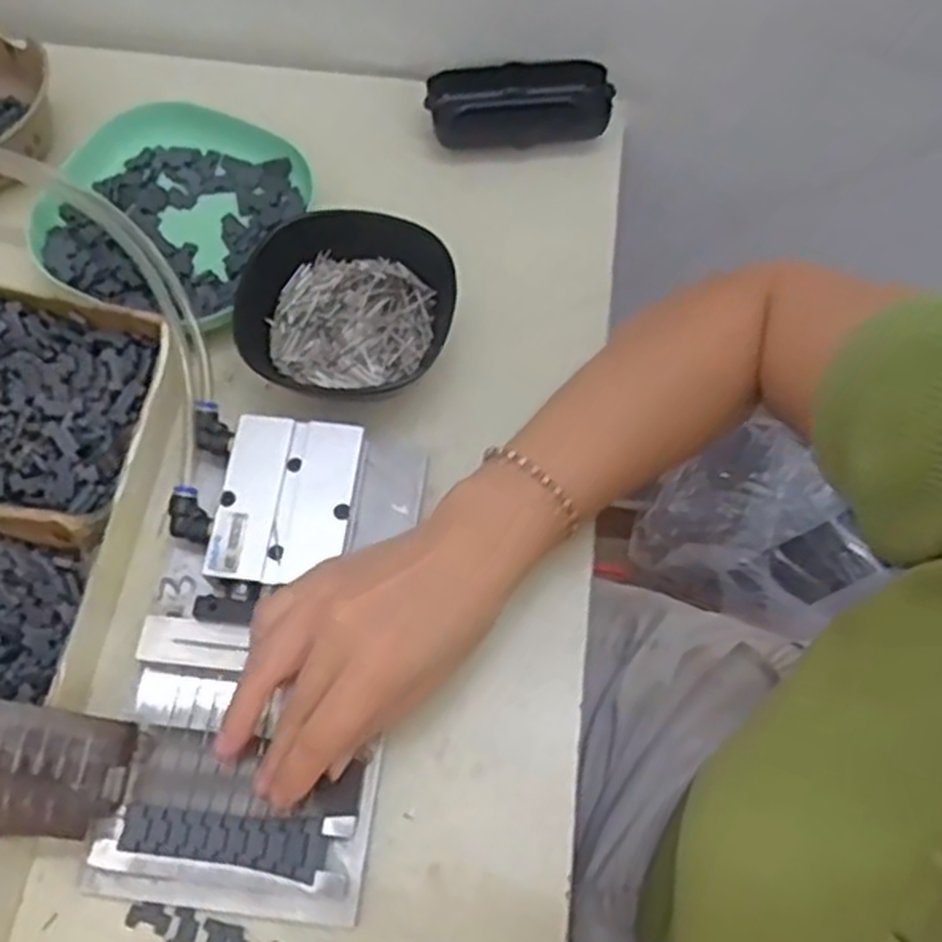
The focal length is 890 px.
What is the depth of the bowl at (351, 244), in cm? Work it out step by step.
Opposite edges: (234, 302), (456, 302)
Physical size ~ 11.8 cm
Size in the image = 456 - 234 = 222 px
Distance from the camera = focal length * physical size / size in the image = 890 * 11.8 / 222 = 47.3 cm
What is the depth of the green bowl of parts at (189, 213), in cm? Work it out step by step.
Opposite edges: (232, 116), (103, 301)
Physical size ~ 12.8 cm
Size in the image = sqrt((232 - 103)**2 + (301 - 116)**2) = 226 px
Distance from the camera = focal length * physical size / size in the image = 890 * 12.8 / 226 = 50.4 cm
